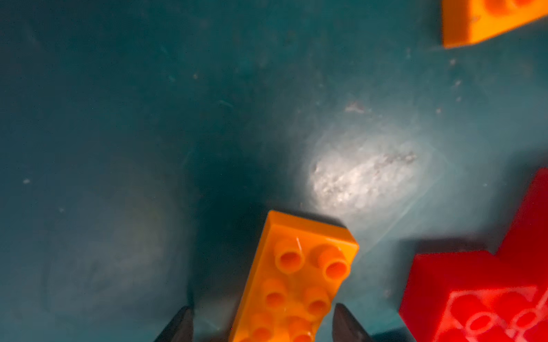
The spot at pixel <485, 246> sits 0.101 metres from the camera.
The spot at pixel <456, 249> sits 0.100 metres from the camera.
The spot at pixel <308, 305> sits 0.079 metres from the camera.
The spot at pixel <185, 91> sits 0.067 metres from the camera.
